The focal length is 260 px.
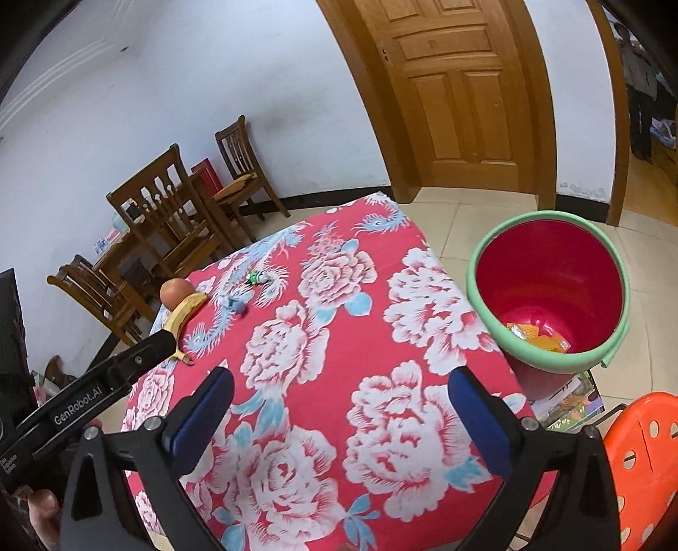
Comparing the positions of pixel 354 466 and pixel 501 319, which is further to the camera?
pixel 501 319

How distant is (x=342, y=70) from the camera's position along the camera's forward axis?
1007mm

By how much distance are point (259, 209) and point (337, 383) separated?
2.275m

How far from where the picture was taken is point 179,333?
0.396 m

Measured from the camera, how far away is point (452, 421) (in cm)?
17.7

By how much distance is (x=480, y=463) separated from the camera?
5.64 inches

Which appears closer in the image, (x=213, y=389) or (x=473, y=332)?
(x=213, y=389)

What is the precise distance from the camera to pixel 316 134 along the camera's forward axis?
1.437 metres

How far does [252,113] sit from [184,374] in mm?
1868

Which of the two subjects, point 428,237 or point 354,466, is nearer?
point 354,466

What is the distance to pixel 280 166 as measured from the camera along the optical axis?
5.835 ft

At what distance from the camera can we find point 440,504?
13.3 cm

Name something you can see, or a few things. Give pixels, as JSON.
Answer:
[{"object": "orange stool", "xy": [644, 462]}]

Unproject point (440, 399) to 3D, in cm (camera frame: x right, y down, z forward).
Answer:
(8.4, 8.8, 19.5)

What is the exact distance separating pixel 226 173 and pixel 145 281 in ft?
4.264

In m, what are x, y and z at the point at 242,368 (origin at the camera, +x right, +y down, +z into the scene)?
(-0.120, 0.091, 0.298)

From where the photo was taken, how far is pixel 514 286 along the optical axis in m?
0.402

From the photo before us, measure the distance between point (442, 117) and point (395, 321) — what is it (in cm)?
145.5
